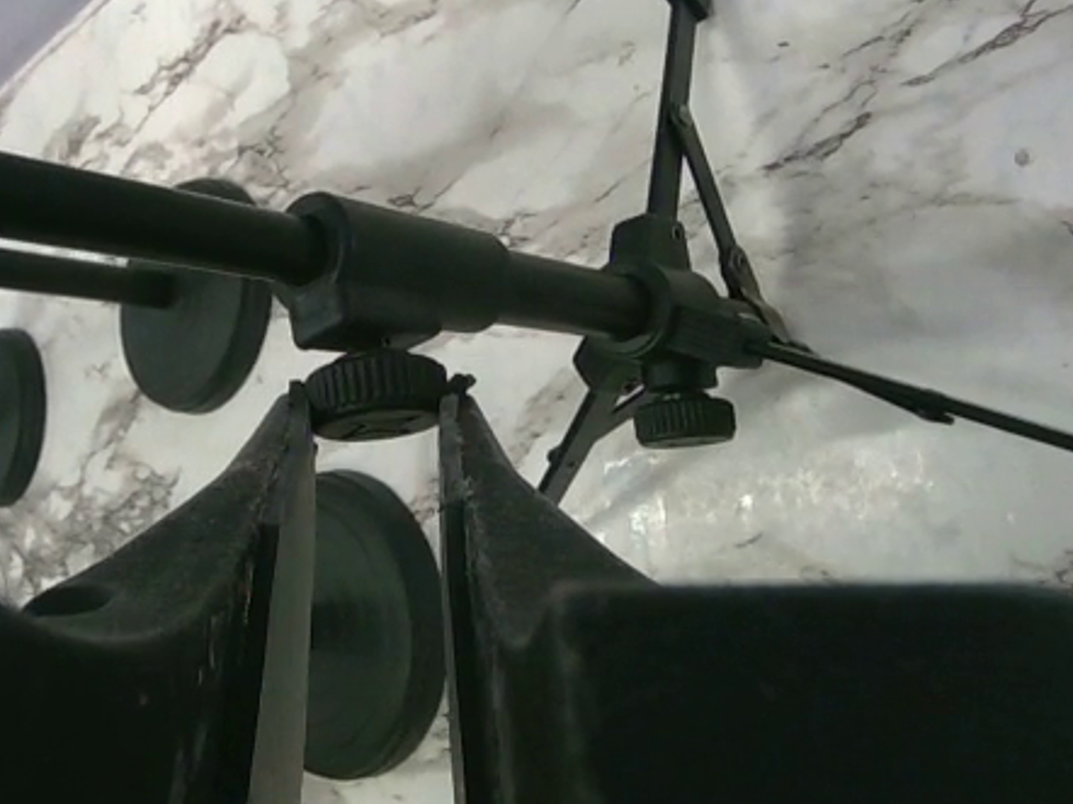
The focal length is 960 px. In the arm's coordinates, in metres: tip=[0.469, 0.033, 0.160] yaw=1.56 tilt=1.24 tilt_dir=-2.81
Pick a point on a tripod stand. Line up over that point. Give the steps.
Tripod stand: pixel (438, 282)
Where the gripper would land: (686, 444)
Error right in the picture ≈ 0.009 m, ignoring height (the point only appears left of the landing spot because of the viewpoint)
Error up in the picture ≈ 0.020 m
Picture right, in the arm's axes = (cos(yaw), sin(yaw)) = (cos(1.56), sin(1.56)) = (0.011, 1.000)
Picture up, in the arm's axes = (-sin(yaw), cos(yaw)) = (-1.000, 0.011)
Move = error right × picture right + error up × picture up = 0.009 × (0.011, 1.000) + 0.020 × (-1.000, 0.011) = (-0.020, 0.009) m
New position = tip + move = (0.469, 0.033) + (-0.020, 0.009) = (0.449, 0.042) m
Length of the move = √((-0.020)² + 0.009²) = 0.022 m
Lined up already (within 0.02 m)? 0.022 ≥ 0.02, so no
